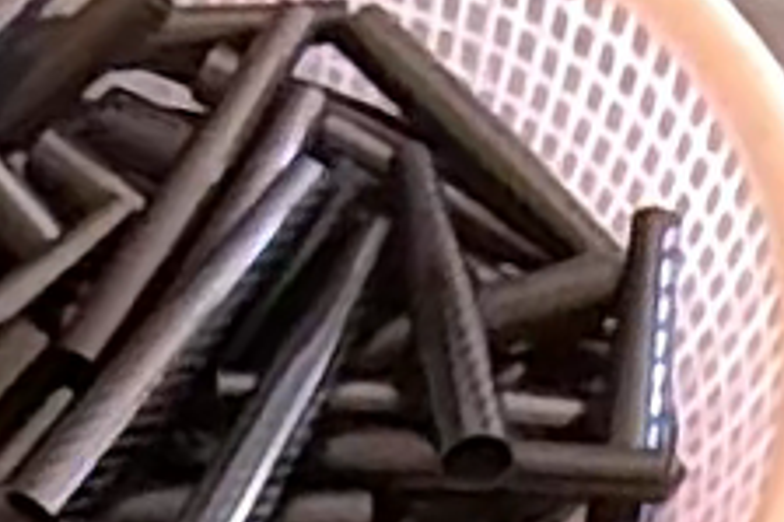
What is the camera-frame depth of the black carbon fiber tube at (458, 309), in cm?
61.5
